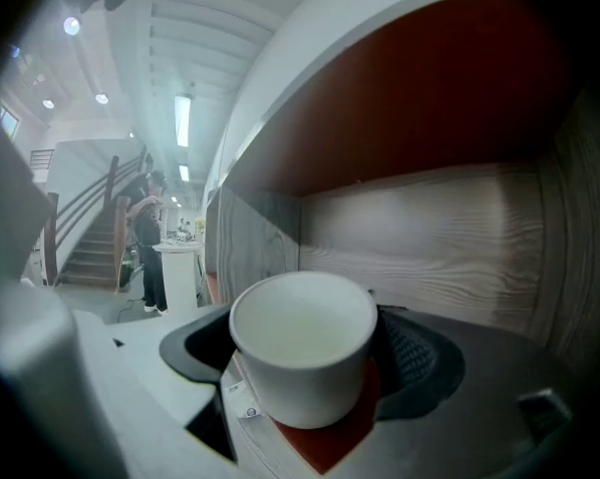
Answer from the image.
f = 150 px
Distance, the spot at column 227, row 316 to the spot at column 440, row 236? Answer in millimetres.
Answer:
183
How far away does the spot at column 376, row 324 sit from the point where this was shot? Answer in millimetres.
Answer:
78
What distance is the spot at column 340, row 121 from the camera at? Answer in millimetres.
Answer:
75
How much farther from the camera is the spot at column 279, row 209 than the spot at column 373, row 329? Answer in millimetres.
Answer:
170
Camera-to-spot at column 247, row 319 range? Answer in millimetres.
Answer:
85
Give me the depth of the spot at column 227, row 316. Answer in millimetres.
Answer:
86
